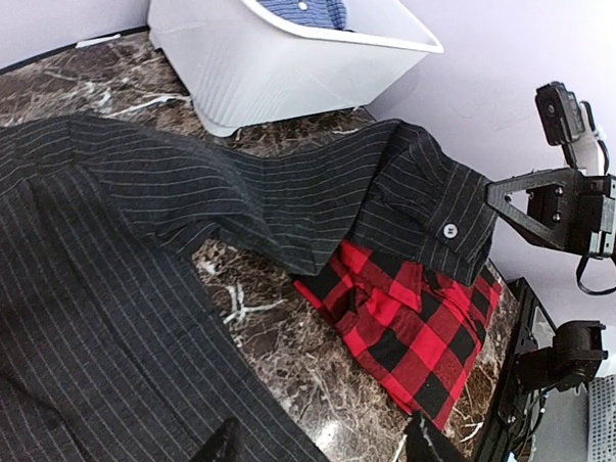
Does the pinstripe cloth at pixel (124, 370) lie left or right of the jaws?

left

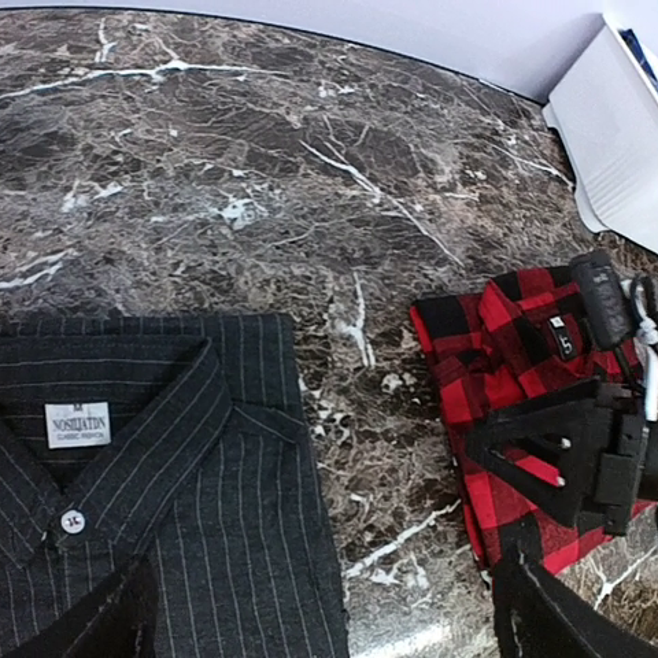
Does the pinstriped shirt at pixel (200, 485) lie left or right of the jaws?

left

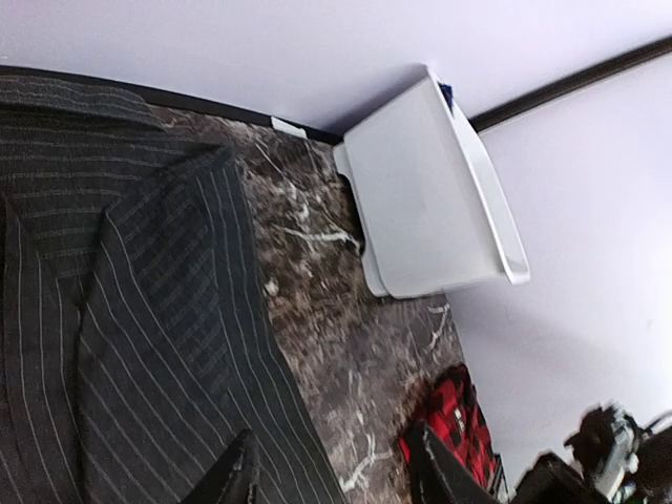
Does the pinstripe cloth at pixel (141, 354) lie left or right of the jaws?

left

